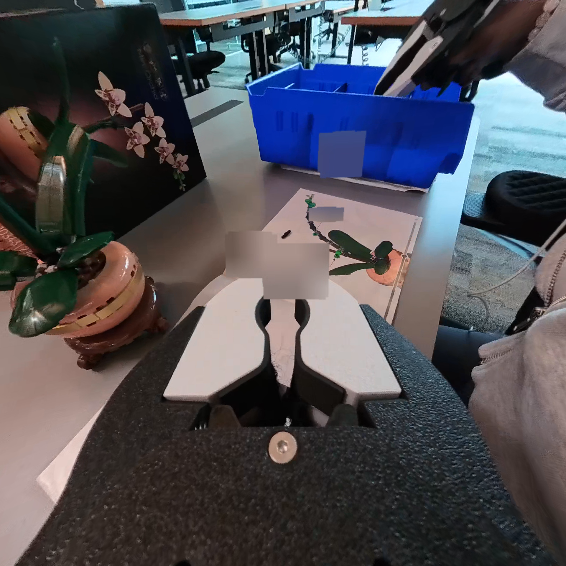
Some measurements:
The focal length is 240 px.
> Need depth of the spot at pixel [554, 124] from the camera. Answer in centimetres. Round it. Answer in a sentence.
The spot at pixel [554, 124] sits 209cm from the camera.
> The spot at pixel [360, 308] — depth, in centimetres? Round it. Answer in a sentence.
The spot at pixel [360, 308] has a depth from the camera of 9cm.
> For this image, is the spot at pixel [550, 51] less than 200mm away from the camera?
No.
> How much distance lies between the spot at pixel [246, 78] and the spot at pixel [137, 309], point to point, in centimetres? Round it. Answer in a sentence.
distance from the spot at pixel [246, 78] to the spot at pixel [137, 309] is roughly 439cm
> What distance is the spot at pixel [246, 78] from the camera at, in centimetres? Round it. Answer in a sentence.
From the lens, the spot at pixel [246, 78] is about 342cm away.
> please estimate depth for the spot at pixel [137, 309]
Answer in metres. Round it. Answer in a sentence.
The estimated depth of the spot at pixel [137, 309] from the camera is 0.20m.
